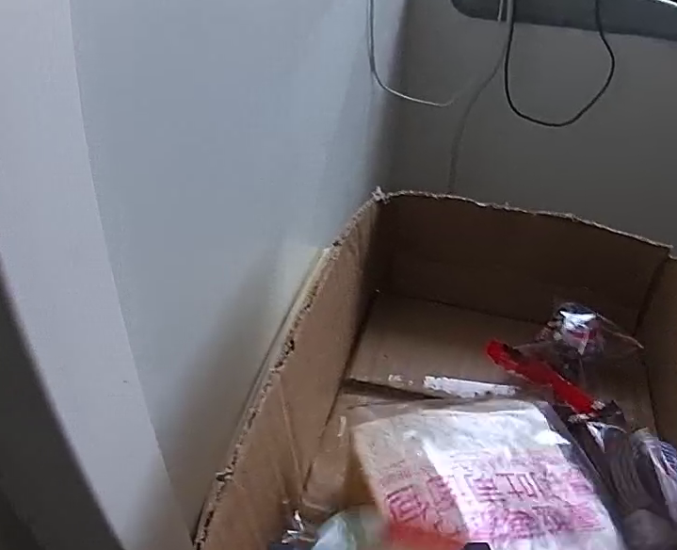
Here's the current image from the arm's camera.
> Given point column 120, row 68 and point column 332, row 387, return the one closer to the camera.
point column 120, row 68
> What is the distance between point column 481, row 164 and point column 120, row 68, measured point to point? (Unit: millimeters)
635
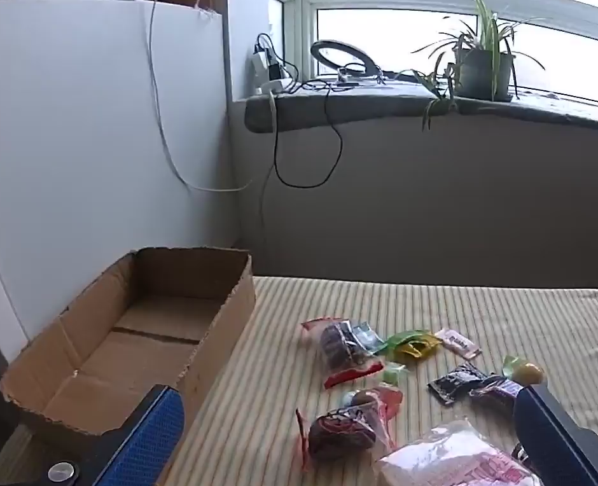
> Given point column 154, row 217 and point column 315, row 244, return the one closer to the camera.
point column 154, row 217
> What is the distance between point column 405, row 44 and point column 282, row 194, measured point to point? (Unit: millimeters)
920
